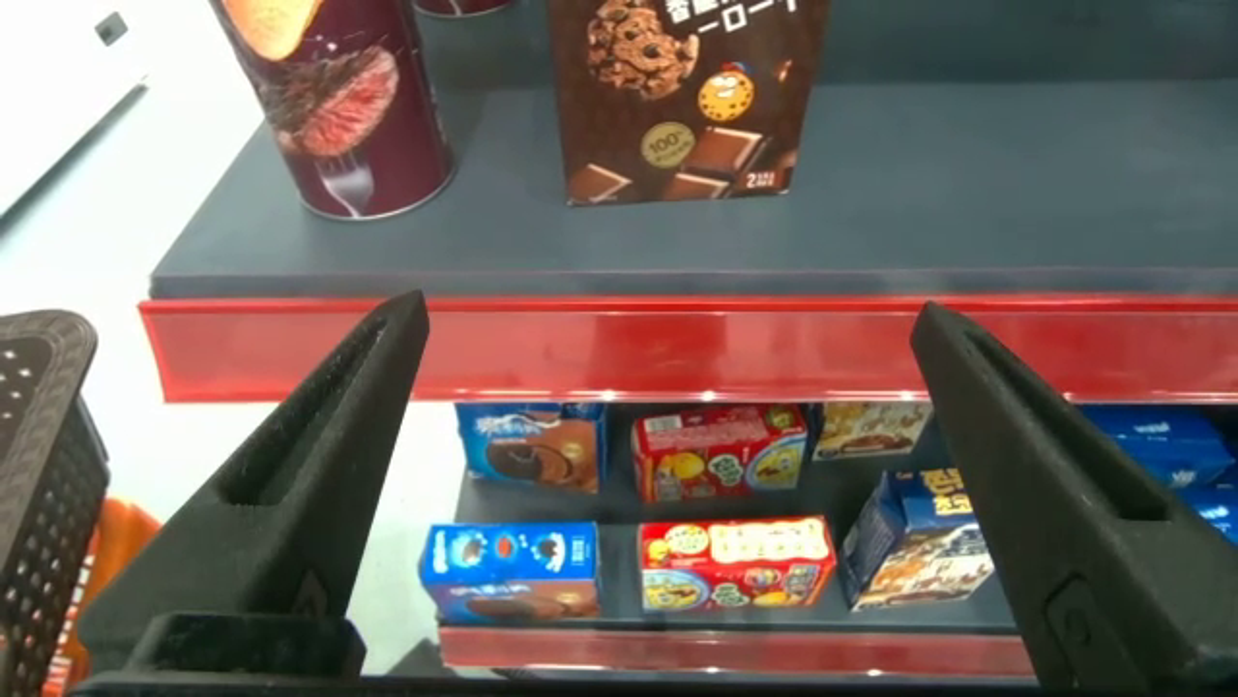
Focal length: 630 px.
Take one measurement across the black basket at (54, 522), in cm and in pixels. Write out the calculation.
Real size ≈ 15.7 cm
Edges: (54, 312), (54, 653)
Size in the image = 653 - 312 = 341 px
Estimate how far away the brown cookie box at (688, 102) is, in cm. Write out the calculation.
Real size ≈ 8.5 cm
Edges: (558, 102), (807, 102)
Size in the image = 807 - 558 = 249 px
Depth = focal length * real size / size in the image = 630 * 8.5 / 249 = 21.5 cm
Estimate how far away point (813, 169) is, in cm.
25.0
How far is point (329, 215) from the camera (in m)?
0.246
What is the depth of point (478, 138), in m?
0.277
